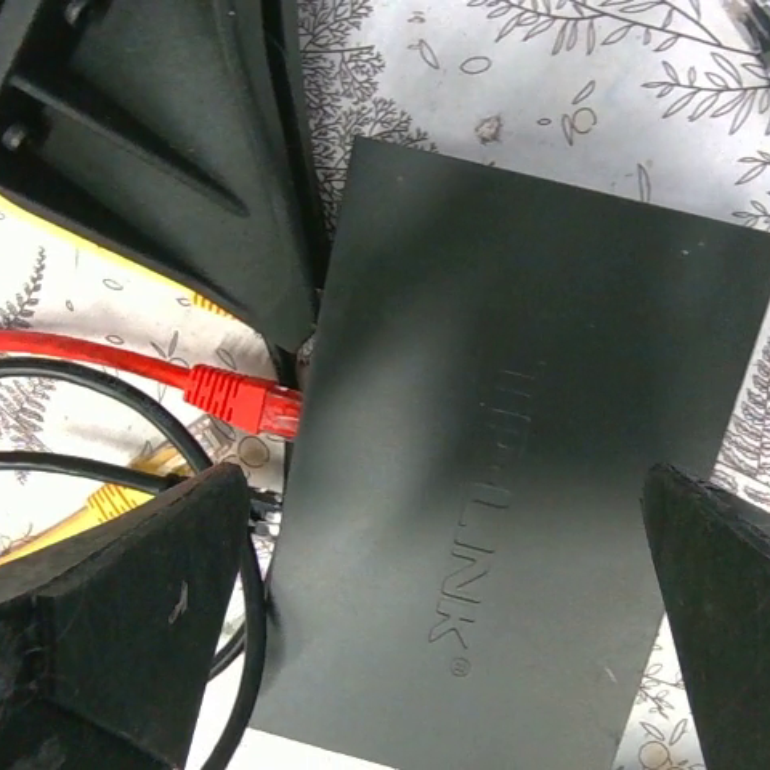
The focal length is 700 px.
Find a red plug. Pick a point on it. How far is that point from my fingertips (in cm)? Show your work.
Where the fingertips would meet: pixel (443, 478), depth ≈ 14.9 cm
Red plug: pixel (249, 401), depth ≈ 17.9 cm
Forward = object depth - fingertip depth = 17.9 - 14.9 = 3.0 cm
Right of the fingertips ≈ -5.0 cm
Down from the fingertips ≈ -1.6 cm
Straight-line distance = √(forward² + right² + down²) = √(3.0² + (-5.0)² + (-1.6)²) = 6.0 cm
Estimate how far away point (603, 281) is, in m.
0.156
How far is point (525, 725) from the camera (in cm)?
18.2
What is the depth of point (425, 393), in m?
0.166
